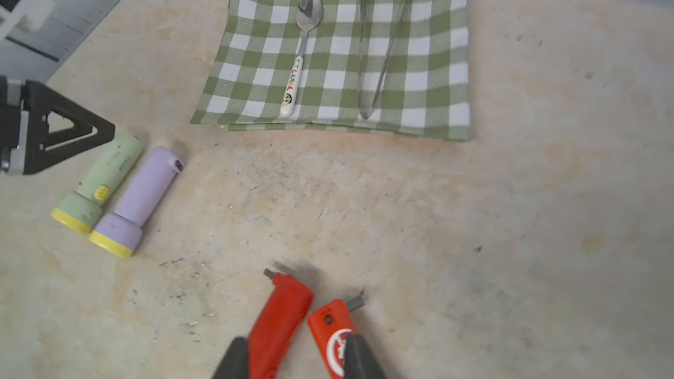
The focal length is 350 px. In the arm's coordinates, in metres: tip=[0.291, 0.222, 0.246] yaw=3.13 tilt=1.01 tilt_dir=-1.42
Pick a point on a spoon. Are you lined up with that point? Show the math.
Spoon: pixel (311, 6)
Going straight down, the gripper lands at: (370, 357)
Gap right in the picture ≈ -0.039 m
Gap up in the picture ≈ 0.366 m
Picture right, in the arm's axes = (cos(yaw), sin(yaw)) = (cos(3.13), sin(3.13)) = (-1.000, 0.012)
Picture up, in the arm's axes = (-sin(yaw), cos(yaw)) = (-0.012, -1.000)
Move = gap right · picture right + gap up · picture up = -0.039 · (-1.000, 0.012) + 0.366 · (-0.012, -1.000) = (0.035, -0.366) m
Target = tip + move = (0.291, 0.222) + (0.035, -0.366) = (0.326, -0.144) m
Length of the move = √(0.035² + (-0.366)²) = 0.368 m
Lined up (within 0.02 m)? 0.368 ≥ 0.02, so no
